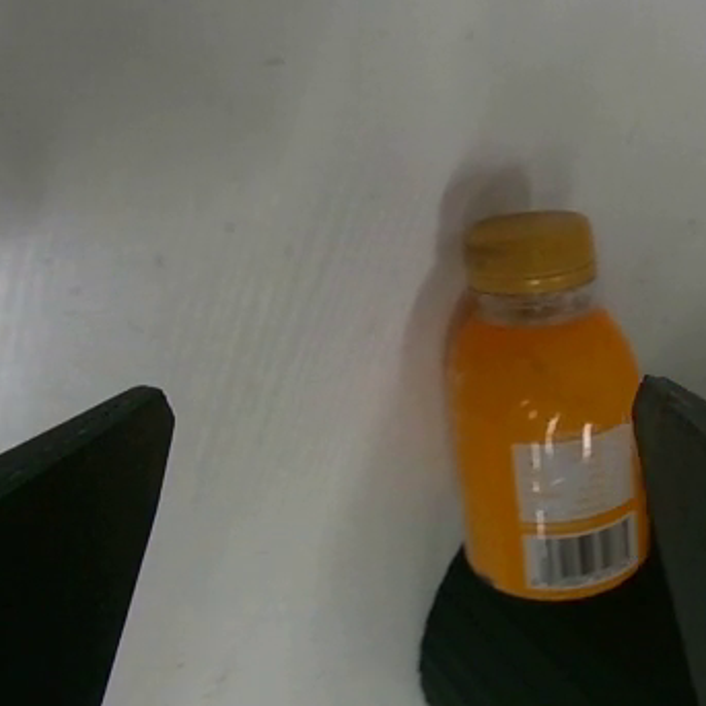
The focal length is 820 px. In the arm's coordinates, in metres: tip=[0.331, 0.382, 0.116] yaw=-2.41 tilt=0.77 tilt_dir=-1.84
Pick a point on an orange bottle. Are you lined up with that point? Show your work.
Orange bottle: at (540, 363)
Spot straight below the gripper: (194, 253)
Error right in the image ~ 0.079 m
Error up in the image ~ -0.042 m
Image right, in the arm's axes = (cos(yaw), sin(yaw)) = (cos(-2.41), sin(-2.41)) = (-0.744, -0.668)
Image up, in the arm's axes = (-sin(yaw), cos(yaw)) = (0.668, -0.744)
Move = error right * image right + error up * image up = 0.079 * (-0.744, -0.668) + (-0.042) * (0.668, -0.744) = (-0.087, -0.022) m
Goal = tip + move = (0.331, 0.382) + (-0.087, -0.022) = (0.244, 0.360) m
Distance to move = sqrt((-0.087)**2 + (-0.022)**2) = 0.090 m
Lined up (within 0.02 m)? 0.090 >= 0.02, so no
